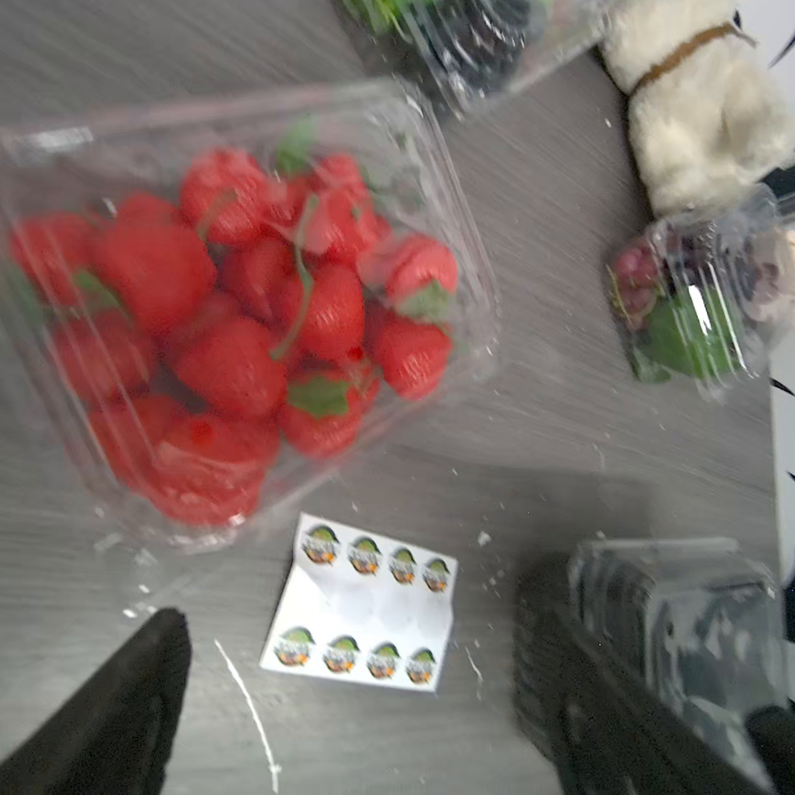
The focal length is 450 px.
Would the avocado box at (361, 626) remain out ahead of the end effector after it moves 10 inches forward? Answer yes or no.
no
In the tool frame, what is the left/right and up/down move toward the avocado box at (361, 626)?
0.2 inches right and 5.6 inches down
